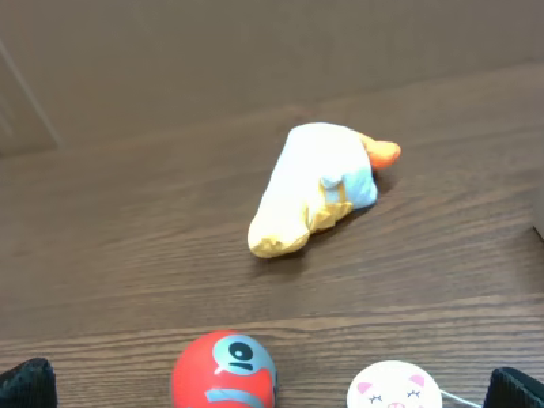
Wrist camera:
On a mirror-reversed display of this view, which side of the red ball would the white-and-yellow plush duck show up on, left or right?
Left.
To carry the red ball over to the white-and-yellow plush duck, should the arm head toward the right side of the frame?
Yes.
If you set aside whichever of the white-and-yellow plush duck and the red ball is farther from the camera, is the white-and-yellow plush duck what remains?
No.
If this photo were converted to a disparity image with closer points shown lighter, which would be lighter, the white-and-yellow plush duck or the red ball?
The red ball.
